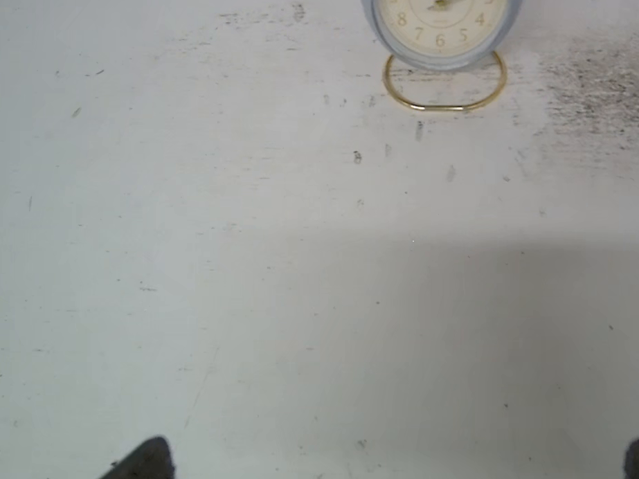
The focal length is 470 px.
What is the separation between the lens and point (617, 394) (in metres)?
0.183

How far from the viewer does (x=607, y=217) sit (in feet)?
0.708

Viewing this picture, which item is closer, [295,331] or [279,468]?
[279,468]

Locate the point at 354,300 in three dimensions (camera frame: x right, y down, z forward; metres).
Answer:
(0.018, 0.027, 0.224)

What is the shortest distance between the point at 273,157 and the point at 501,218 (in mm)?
132

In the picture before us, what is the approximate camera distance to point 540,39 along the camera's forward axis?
27.4 cm

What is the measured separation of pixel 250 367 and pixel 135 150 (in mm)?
150

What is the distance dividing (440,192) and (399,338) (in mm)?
76

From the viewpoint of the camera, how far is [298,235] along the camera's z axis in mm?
247

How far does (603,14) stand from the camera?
0.896 ft

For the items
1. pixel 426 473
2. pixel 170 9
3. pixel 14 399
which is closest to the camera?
pixel 426 473

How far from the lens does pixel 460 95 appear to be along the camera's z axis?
267mm

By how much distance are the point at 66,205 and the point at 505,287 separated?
9.55 inches

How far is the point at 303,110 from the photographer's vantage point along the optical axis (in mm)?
285

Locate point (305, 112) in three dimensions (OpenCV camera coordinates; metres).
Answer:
(-0.007, -0.073, 0.284)

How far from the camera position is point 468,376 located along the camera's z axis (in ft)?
0.654

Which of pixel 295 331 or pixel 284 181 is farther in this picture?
pixel 284 181

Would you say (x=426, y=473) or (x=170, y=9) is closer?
(x=426, y=473)

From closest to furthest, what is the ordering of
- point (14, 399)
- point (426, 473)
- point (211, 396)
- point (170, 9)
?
point (426, 473) < point (211, 396) < point (14, 399) < point (170, 9)

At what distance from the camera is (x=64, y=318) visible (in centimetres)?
25.4

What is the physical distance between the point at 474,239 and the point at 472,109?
8.1cm

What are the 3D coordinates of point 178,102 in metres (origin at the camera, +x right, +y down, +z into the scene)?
(-0.087, -0.083, 0.307)

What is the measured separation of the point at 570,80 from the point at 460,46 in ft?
0.241
